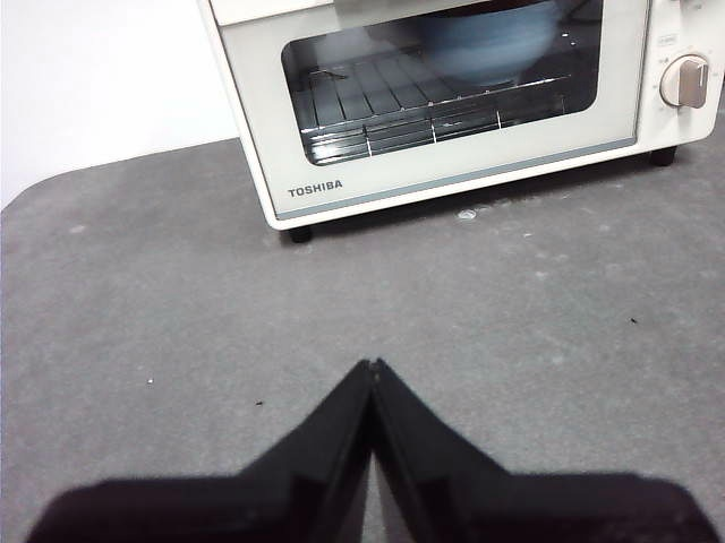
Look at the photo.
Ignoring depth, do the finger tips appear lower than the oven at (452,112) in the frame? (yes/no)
Yes
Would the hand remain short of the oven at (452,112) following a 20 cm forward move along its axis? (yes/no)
Yes
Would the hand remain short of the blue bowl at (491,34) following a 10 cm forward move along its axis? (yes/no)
Yes
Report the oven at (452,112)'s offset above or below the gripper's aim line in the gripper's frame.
Up by 4.9 cm
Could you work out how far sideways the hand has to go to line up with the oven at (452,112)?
Right by 6.0 cm
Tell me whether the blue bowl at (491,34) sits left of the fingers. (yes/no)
No
